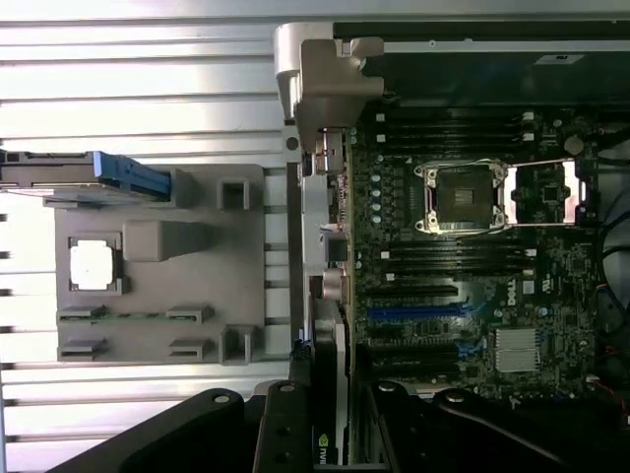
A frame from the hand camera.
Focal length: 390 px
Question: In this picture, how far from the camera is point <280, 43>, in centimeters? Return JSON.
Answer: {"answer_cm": 24.4}

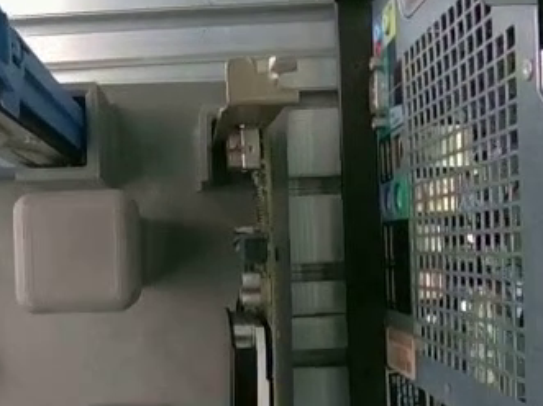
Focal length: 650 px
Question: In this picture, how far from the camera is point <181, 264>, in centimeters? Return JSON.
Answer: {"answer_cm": 29.1}

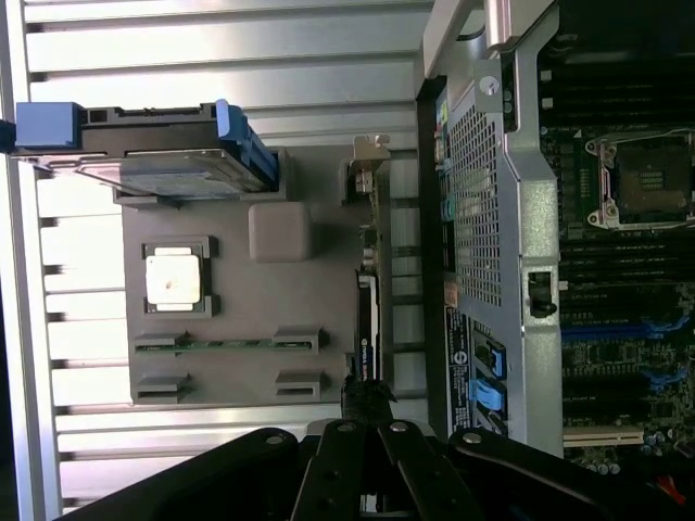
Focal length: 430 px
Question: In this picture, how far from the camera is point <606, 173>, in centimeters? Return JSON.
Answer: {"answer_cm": 32.9}

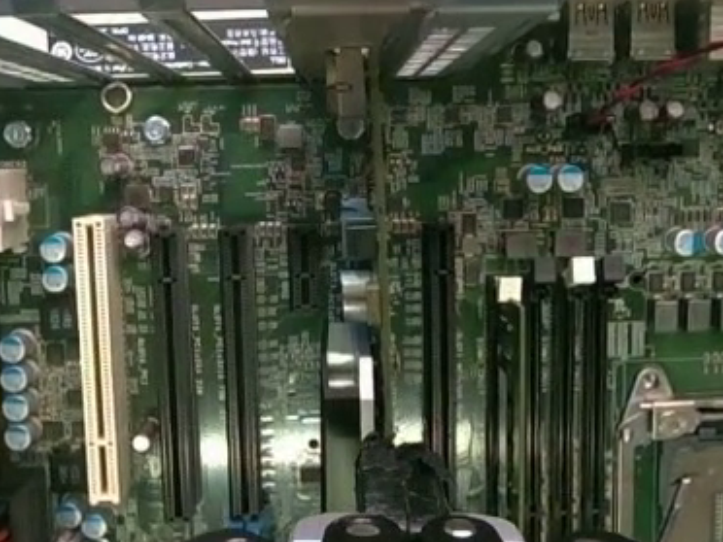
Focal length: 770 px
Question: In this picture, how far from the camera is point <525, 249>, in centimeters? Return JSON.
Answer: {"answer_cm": 23.5}

